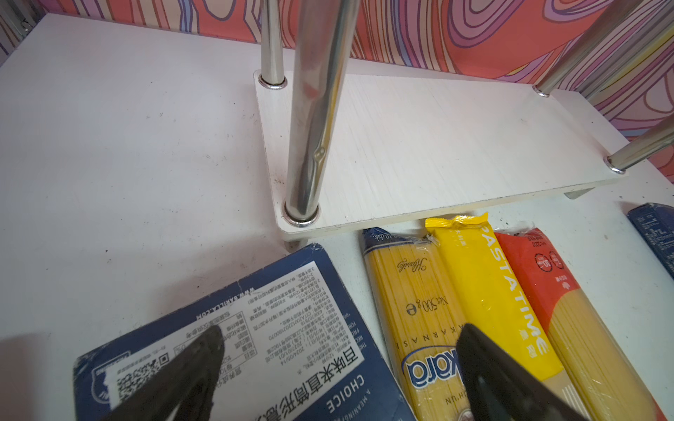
The wider blue box near (305, 367) is located 0.056 metres from the end effector's fingertips.
